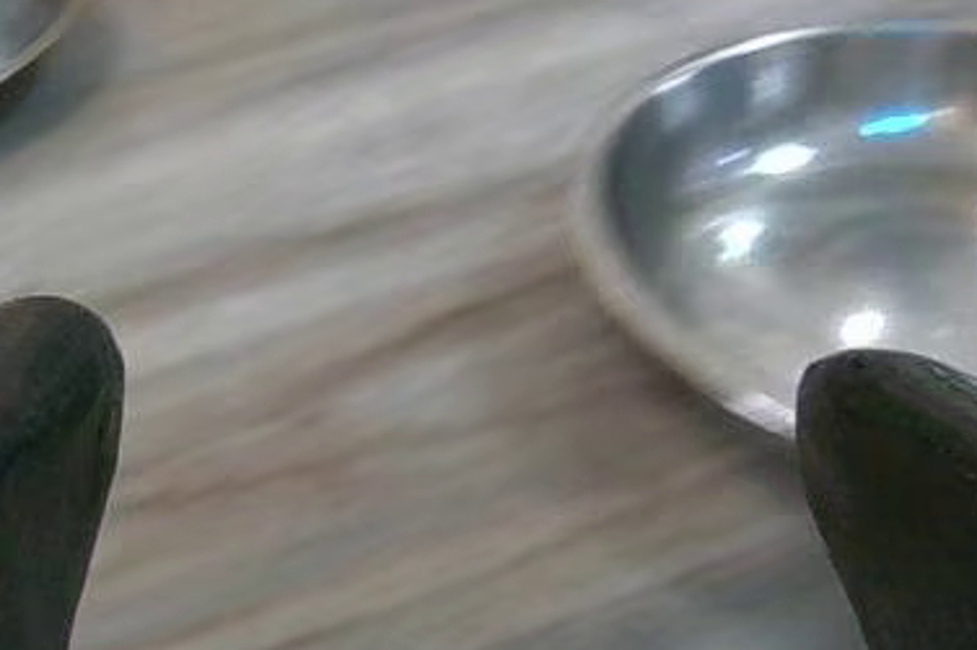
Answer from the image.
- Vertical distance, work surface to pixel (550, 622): 0 mm
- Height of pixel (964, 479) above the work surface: 87 mm
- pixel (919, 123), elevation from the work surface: 17 mm
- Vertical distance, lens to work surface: 148 mm
